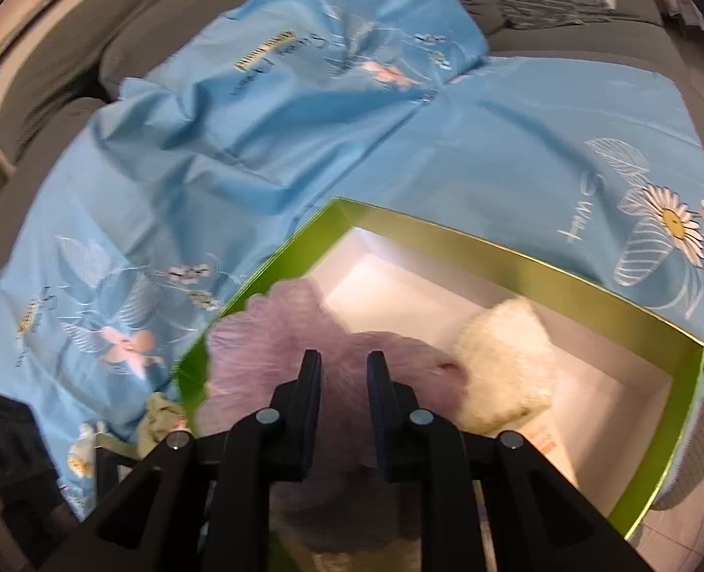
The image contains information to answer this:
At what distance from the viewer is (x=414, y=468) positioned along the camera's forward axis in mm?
66

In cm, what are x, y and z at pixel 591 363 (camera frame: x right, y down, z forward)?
(14.3, 4.6, 13.0)

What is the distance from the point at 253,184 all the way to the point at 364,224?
8.00 inches

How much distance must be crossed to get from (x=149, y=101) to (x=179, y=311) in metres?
0.293

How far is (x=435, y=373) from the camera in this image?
12.1 cm

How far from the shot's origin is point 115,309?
0.277 metres

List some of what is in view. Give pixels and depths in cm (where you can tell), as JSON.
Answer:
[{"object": "grey sofa", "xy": [55, 103]}, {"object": "green box", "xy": [515, 263], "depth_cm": 13.4}, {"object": "purple cloth", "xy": [258, 336], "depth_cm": 13.7}]

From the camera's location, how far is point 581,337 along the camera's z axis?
0.409 ft

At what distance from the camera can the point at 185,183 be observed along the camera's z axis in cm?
32.4

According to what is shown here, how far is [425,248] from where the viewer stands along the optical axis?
0.638ft

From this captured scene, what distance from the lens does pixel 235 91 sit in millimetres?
298

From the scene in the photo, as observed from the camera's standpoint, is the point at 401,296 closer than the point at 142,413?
Yes

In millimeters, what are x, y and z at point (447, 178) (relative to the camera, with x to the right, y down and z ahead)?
(95, -107, 271)

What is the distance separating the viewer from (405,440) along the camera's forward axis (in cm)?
7.3

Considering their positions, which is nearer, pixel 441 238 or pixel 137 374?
pixel 441 238

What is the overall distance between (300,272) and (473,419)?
175 millimetres

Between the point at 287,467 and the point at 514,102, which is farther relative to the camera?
the point at 514,102

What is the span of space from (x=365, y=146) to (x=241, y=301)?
294mm
